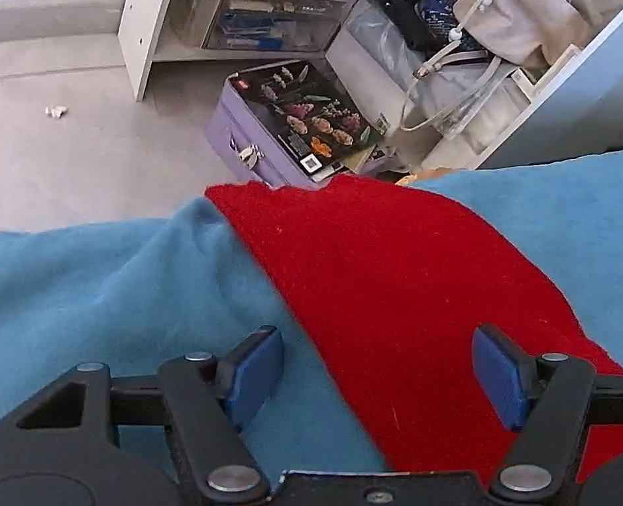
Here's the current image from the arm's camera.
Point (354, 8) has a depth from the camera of 27.7 in.
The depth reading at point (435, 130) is 26.5 in.
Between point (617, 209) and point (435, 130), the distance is 16.2 in.
